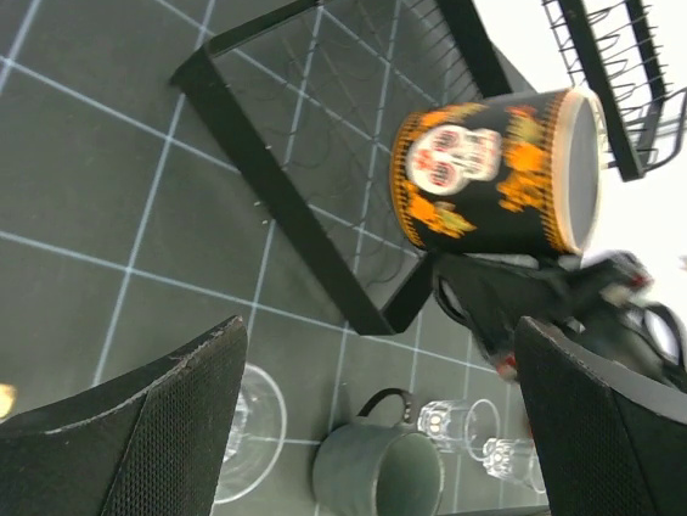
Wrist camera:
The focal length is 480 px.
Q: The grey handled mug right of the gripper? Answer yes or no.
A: no
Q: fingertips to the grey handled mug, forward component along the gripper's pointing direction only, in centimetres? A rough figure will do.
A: Only counting the approach direction, the grey handled mug is forward of the fingertip plane by 4 centimeters.
